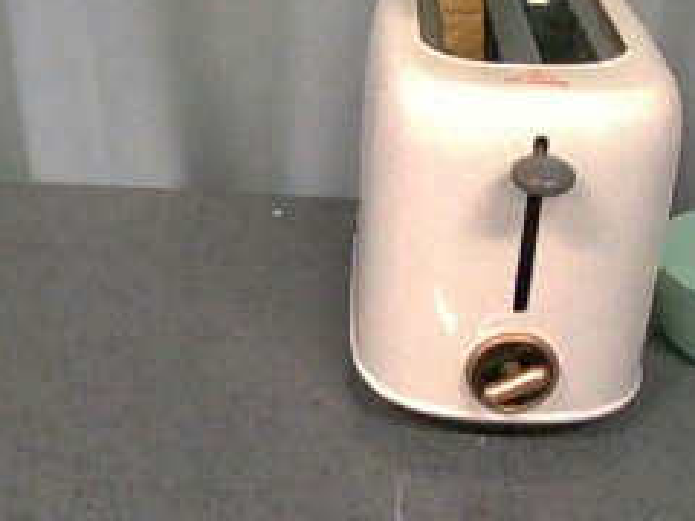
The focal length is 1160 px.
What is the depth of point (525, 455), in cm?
51.9
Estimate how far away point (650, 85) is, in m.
0.462
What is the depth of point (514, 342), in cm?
48.3
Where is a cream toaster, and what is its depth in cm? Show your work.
Position in the image: (516, 169)
Endpoints: (361, 182), (670, 204)
Size in the image = √((670 - 361)² + (204 - 182)²) = 310 px
Physical size ≈ 12.8 cm
Distance = focal length × physical size / size in the image = 1160 × 12.8 / 310 = 47.9 cm
